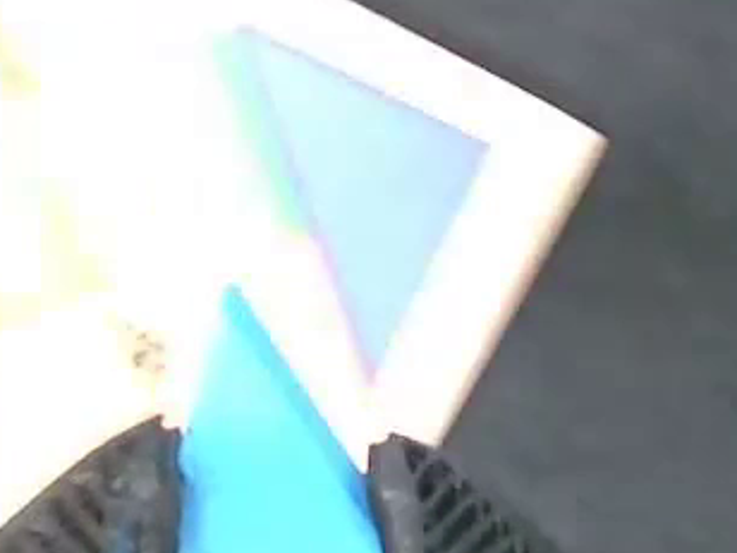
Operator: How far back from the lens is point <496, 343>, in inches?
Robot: 7.8
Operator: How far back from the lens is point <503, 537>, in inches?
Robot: 4.3
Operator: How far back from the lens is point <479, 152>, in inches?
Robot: 7.2
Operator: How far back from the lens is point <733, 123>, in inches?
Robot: 7.3
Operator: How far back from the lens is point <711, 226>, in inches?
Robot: 7.5
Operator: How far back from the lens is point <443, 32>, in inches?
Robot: 7.2
